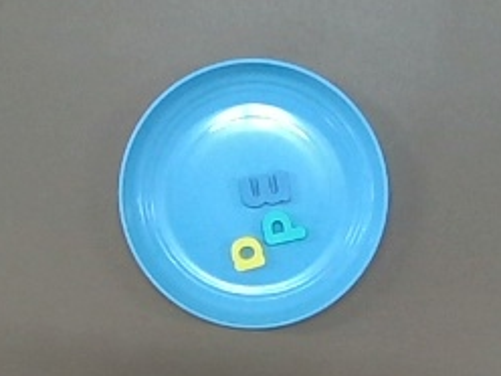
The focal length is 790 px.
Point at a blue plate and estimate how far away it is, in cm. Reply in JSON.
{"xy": [253, 172], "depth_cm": 59.3}
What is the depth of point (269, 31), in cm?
58.4
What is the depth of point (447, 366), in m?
0.61
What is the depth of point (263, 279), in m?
0.60
